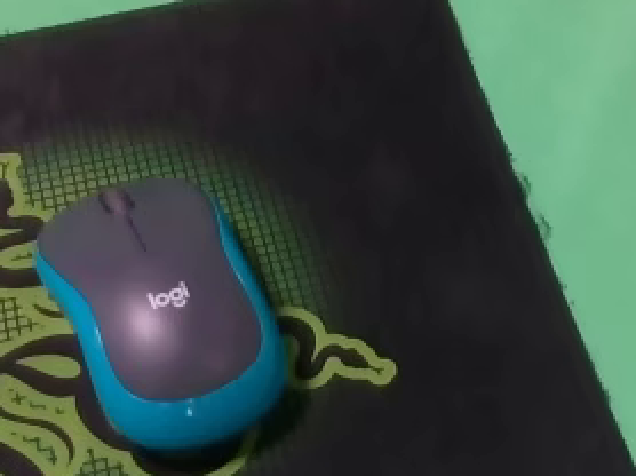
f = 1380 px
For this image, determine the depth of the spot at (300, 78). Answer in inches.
18.0
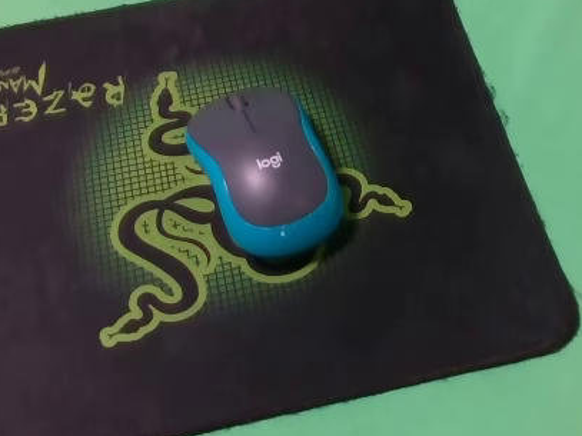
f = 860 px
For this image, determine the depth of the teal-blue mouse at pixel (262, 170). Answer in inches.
14.3
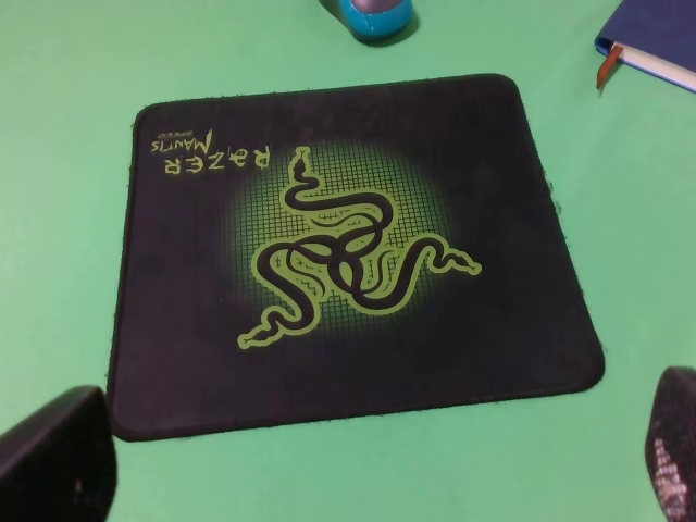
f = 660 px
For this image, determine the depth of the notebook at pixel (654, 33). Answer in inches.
18.3
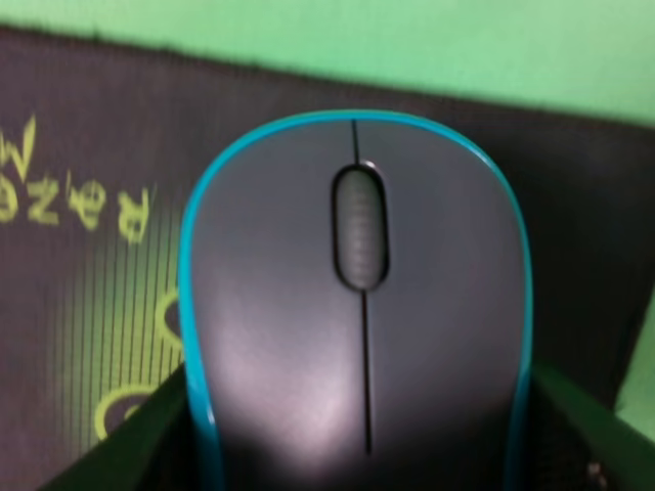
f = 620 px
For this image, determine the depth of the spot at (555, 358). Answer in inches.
7.3
